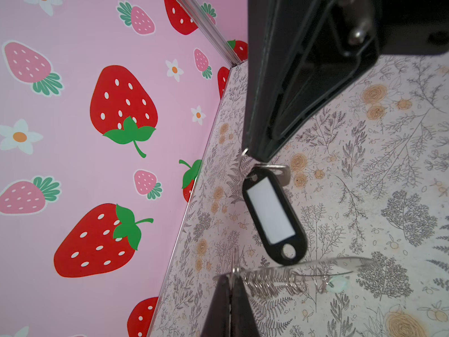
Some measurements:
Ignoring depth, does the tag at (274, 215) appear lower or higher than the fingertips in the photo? higher
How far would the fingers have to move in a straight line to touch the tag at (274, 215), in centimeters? approximately 4.0 centimeters
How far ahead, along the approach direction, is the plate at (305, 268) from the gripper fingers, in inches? approximately 6.6 inches
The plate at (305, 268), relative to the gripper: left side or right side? right
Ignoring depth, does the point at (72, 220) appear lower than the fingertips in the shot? no
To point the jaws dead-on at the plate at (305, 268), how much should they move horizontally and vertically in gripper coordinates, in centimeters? right: 13.6 centimeters and down: 19.9 centimeters
